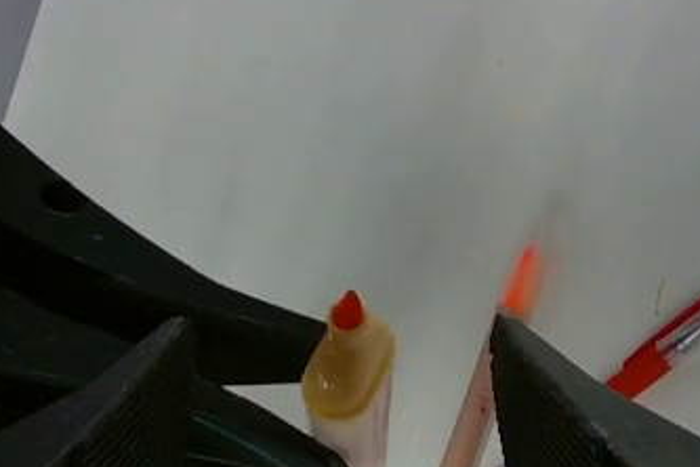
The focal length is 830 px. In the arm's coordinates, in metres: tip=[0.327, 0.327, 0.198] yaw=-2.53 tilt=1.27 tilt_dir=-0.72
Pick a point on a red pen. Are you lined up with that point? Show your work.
Red pen: at (688, 335)
Going straight down, the gripper lands at: (344, 340)
Gap right in the picture: about 0.012 m
Gap up in the picture: about 0.024 m
Picture right, in the arm's axes = (cos(yaw), sin(yaw)) = (cos(-2.53), sin(-2.53)) = (-0.819, -0.574)
Picture up, in the arm's axes = (-sin(yaw), cos(yaw)) = (0.574, -0.819)
Move = gap right * picture right + gap up * picture up = 0.012 * (-0.819, -0.574) + 0.024 * (0.574, -0.819) = (0.004, -0.027) m
New position = tip + move = (0.327, 0.327) + (0.004, -0.027) = (0.331, 0.300) m
Length of the move = sqrt(0.004^2 + (-0.027)^2) = 0.027 m
Lined up (within 0.02 m)? 0.027 >= 0.02, so no
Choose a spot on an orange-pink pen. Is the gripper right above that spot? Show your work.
Orange-pink pen: at (476, 415)
Going straight down, the gripper lands at: (344, 340)
Gap right in the picture: about -0.073 m (measured parallel to the ground, though from here the point appears right of the landing spot)
Gap up in the picture: about 0.004 m
Picture right, in the arm's axes = (cos(yaw), sin(yaw)) = (cos(-2.53), sin(-2.53)) = (-0.819, -0.574)
Picture up, in the arm's axes = (-sin(yaw), cos(yaw)) = (0.574, -0.819)
Move = gap right * picture right + gap up * picture up = -0.073 * (-0.819, -0.574) + 0.004 * (0.574, -0.819) = (0.062, 0.039) m
New position = tip + move = (0.327, 0.327) + (0.062, 0.039) = (0.389, 0.366) m
Length of the move = sqrt(0.062^2 + 0.039^2) = 0.073 m
Lined up (within 0.02 m)? 0.073 >= 0.02, so no
